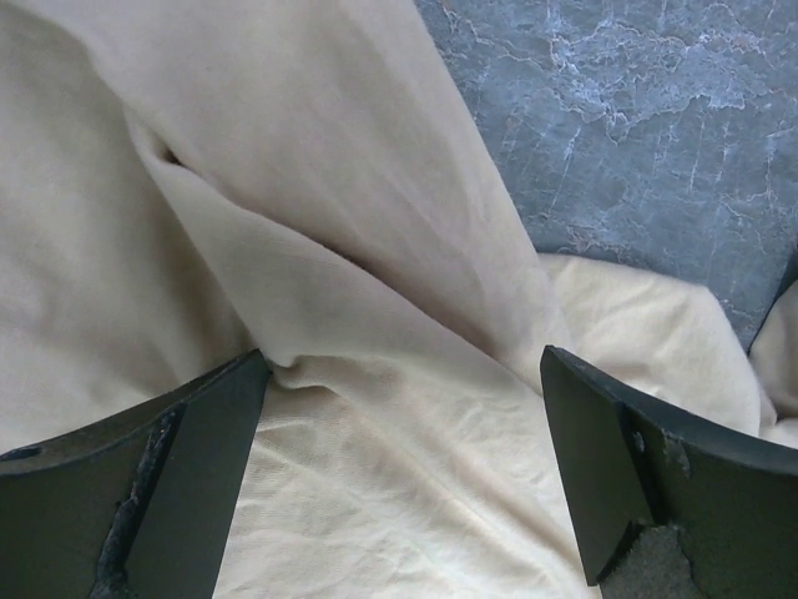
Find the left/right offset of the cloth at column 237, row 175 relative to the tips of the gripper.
45 mm to the left

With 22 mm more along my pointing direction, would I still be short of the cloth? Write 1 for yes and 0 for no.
1

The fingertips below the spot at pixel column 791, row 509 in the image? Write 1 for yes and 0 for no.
0

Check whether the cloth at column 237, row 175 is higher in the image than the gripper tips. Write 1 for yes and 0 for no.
1

